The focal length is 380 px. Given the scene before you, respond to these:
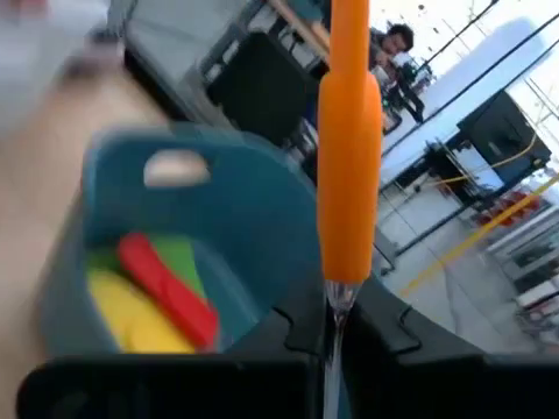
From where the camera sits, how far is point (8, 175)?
186 millimetres

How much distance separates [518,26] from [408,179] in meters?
1.323

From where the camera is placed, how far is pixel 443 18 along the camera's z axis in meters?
2.777

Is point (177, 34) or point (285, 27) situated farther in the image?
point (177, 34)

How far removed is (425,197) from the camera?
3022mm

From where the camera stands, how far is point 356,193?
0.070 metres

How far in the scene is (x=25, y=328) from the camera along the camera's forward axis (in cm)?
14.8

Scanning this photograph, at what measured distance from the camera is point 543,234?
3662mm

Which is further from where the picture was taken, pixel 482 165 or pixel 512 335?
pixel 512 335

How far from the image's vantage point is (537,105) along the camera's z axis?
276.4cm

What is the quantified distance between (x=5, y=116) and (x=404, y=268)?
3.351m

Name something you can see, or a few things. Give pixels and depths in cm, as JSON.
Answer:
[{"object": "orange-headed spatula", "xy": [348, 128], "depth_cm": 6.7}, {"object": "teal bin", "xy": [106, 185], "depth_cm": 15.0}]

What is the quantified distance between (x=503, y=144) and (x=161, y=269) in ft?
8.991

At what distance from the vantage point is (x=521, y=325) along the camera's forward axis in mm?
4053

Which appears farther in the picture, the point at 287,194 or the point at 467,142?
the point at 467,142

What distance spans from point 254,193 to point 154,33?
2.846 m

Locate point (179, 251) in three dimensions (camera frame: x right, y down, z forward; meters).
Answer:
(-0.058, 0.025, 0.223)

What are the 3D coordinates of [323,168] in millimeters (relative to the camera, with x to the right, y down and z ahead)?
(8, -8, 72)
